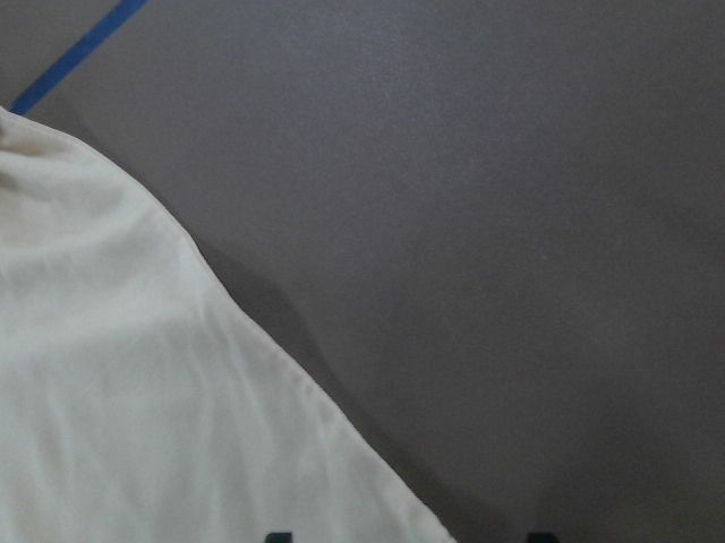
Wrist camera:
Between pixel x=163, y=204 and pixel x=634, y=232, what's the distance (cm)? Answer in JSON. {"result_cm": 16.6}
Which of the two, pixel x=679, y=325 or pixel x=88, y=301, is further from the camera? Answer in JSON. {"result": "pixel x=88, y=301"}
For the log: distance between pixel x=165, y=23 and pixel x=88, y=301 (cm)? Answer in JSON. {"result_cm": 11.9}
